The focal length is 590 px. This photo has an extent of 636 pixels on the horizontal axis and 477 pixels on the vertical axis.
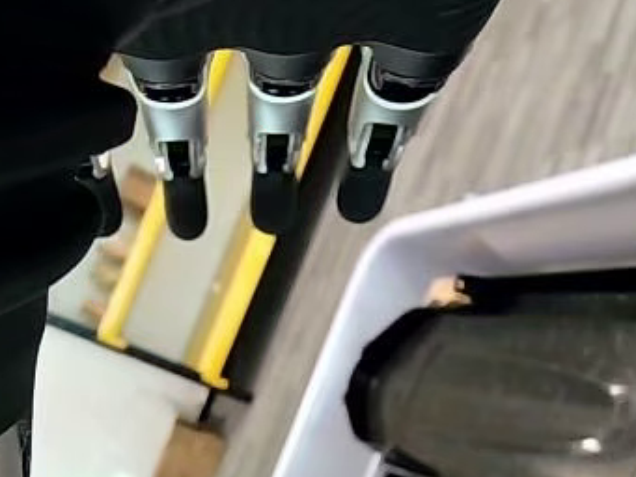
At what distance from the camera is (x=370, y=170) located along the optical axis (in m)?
0.162

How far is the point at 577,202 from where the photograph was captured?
32.7 centimetres

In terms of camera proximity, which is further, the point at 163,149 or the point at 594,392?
the point at 594,392

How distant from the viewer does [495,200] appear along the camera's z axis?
0.383 metres

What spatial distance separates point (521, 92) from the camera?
116.3cm

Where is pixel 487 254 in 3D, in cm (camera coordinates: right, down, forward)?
(11.3, 1.2, 41.9)

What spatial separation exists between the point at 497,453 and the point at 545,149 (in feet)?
2.630

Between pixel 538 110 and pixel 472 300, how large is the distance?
0.786 metres

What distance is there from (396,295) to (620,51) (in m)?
0.700

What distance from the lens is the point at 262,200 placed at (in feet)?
0.578

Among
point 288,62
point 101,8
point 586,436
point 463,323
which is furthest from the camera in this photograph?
point 463,323

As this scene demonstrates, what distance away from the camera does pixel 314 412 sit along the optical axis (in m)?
0.495

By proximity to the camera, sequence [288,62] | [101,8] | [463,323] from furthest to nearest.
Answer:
[463,323] → [288,62] → [101,8]

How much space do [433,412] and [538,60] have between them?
3.100 feet

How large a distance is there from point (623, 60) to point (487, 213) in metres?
0.728

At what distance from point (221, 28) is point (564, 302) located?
287mm

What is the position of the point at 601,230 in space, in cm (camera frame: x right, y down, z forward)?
(14.5, -0.2, 33.2)

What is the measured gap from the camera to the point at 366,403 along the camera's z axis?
17.36 inches

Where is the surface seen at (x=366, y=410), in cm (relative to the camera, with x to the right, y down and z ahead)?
(3.7, 12.9, 43.5)

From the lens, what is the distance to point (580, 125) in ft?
3.265

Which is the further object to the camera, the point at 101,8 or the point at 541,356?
the point at 541,356

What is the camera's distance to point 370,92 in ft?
0.470
